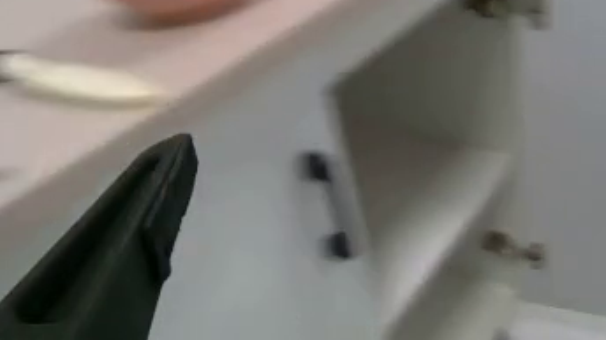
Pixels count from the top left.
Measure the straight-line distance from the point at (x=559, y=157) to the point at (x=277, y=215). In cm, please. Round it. Around 52 cm
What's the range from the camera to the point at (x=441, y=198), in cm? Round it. Around 79 cm
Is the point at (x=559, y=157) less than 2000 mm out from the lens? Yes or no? Yes
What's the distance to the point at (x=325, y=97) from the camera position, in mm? Around 453 mm
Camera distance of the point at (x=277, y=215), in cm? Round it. Around 44 cm
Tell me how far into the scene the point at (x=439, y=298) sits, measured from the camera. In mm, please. Around 975 mm
